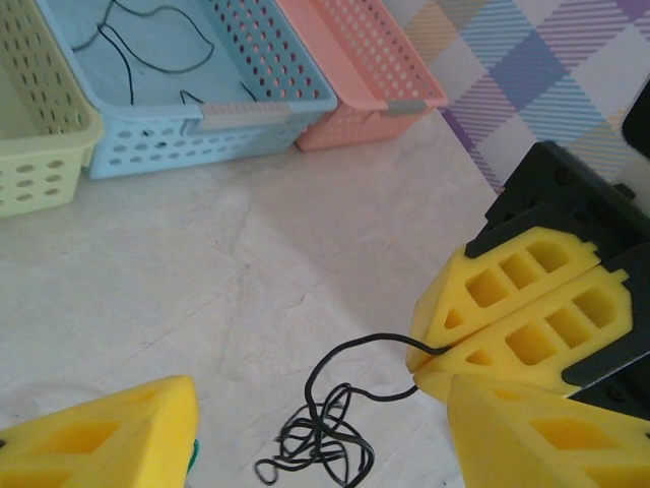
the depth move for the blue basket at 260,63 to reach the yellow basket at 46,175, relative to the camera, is closer
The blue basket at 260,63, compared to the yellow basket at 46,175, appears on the right side in the image.
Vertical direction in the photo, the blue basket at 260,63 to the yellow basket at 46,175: down.
